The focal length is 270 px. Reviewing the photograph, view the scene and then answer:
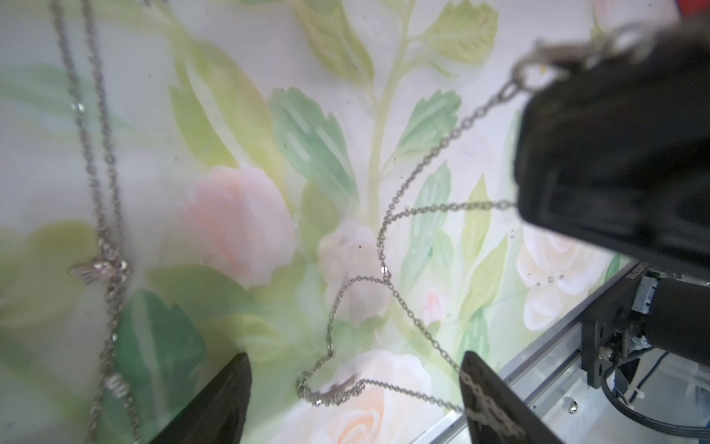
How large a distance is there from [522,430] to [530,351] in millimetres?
159

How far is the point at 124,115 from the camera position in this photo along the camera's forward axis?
0.248ft

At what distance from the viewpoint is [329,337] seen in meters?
0.115

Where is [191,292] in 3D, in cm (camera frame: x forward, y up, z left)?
(8.9, -2.1, 5.2)

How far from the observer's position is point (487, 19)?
0.135 m

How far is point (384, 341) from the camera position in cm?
12.9

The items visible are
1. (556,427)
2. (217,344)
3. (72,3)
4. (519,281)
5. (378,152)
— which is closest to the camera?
(72,3)

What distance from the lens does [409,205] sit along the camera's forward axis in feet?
0.414

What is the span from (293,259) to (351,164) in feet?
0.136

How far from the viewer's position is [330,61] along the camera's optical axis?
0.100m

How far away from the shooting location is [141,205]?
0.080 m

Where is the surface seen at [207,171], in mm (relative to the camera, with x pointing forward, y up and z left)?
(87, 15, 46)

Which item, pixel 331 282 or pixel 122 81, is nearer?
pixel 122 81

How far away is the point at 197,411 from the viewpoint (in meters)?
0.069

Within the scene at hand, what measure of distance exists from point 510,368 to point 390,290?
0.407 feet

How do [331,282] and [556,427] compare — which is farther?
[556,427]

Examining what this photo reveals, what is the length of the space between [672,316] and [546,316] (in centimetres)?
14.0

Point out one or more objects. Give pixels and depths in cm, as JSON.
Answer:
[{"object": "floral tabletop", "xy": [231, 106], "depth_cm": 8.7}]
